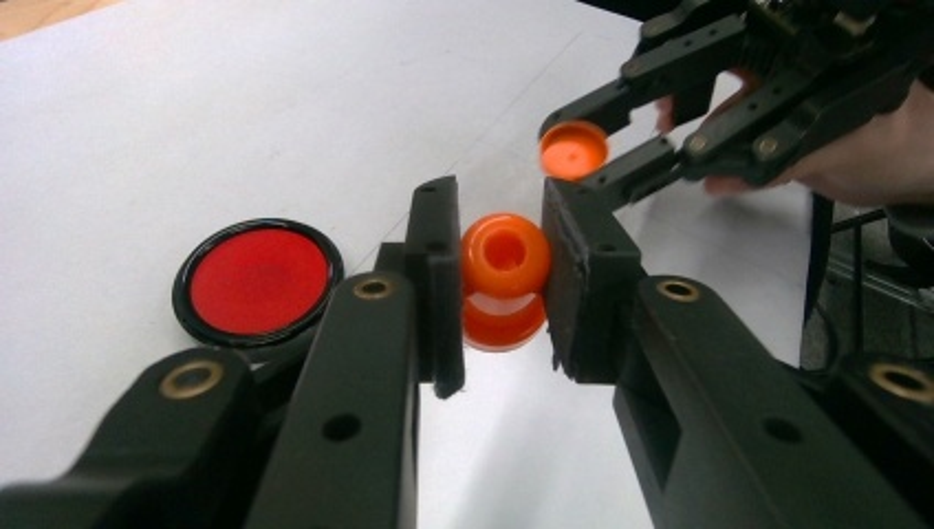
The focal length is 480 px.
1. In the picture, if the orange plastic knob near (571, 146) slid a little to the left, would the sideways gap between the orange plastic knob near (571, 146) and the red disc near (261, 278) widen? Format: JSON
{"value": "no"}
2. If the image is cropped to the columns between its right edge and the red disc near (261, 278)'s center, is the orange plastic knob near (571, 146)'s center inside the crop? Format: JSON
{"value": "yes"}
